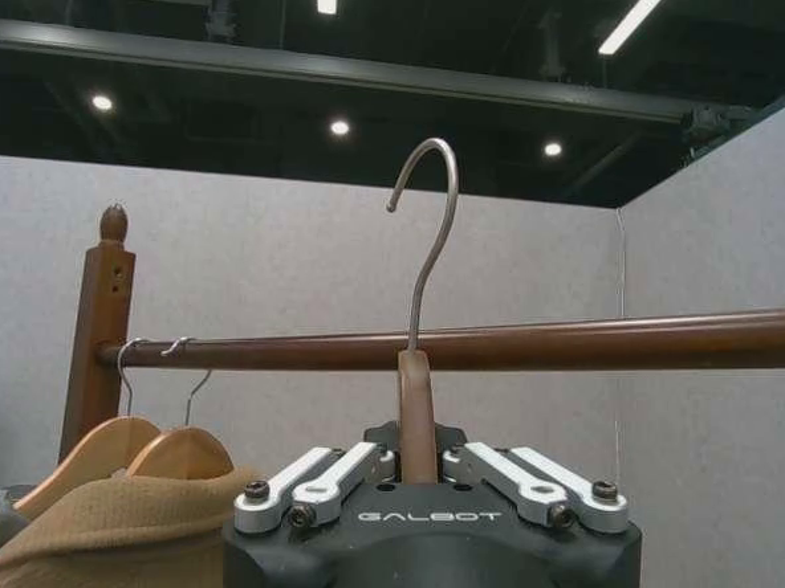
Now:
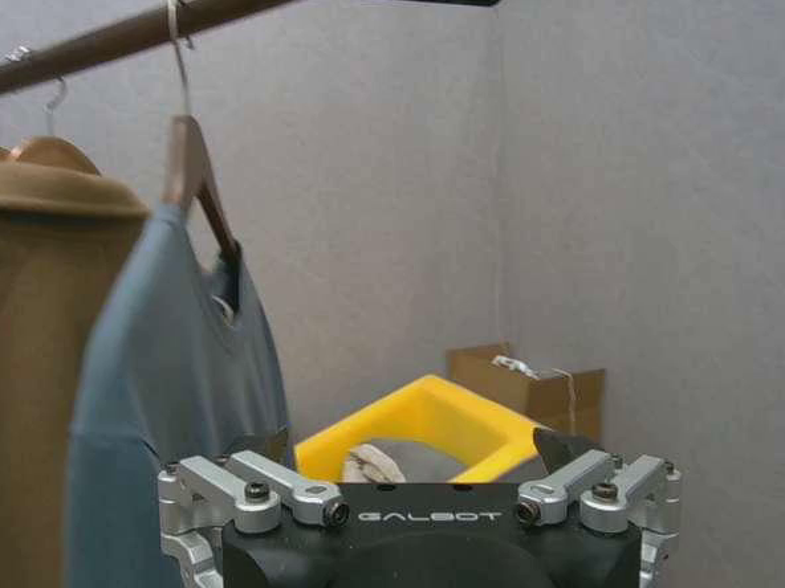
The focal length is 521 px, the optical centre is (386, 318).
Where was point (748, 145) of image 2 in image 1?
out of view
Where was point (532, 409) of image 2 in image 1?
out of view
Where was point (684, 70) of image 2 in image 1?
out of view
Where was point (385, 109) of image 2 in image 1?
[502, 299]
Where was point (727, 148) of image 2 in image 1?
out of view
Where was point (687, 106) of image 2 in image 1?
out of view
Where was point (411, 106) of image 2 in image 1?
[530, 298]
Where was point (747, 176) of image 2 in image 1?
out of view
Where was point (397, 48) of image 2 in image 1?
[518, 243]
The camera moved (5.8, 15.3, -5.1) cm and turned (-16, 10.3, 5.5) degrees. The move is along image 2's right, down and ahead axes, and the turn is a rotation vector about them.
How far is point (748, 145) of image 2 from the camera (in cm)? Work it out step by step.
In image 1: out of view, so can't triangulate
Depth ≈ 119.6 cm
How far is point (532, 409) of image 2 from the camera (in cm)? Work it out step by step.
In image 1: out of view, so can't triangulate
Depth ≈ 166.5 cm
